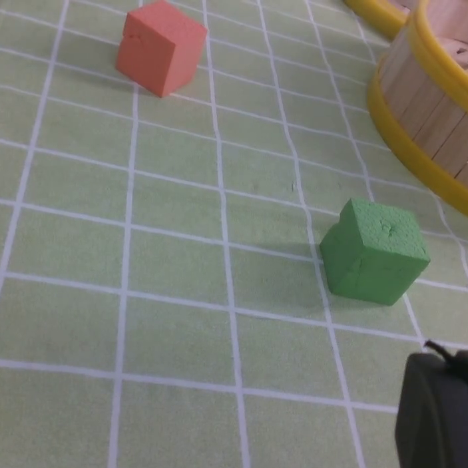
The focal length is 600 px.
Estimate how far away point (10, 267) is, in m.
0.232
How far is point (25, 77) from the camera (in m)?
0.316
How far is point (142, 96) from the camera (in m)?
0.342
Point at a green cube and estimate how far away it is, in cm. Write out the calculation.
Position in the image: (374, 245)
Edge pixels: (321, 241), (427, 265)
Span in the image = sqrt((427 - 321)^2 + (265 - 241)^2) = 109 px
Physical span: about 5.1 cm
Depth = focal length * physical span / span in the image = 600 * 5.1 / 109 = 28.1 cm
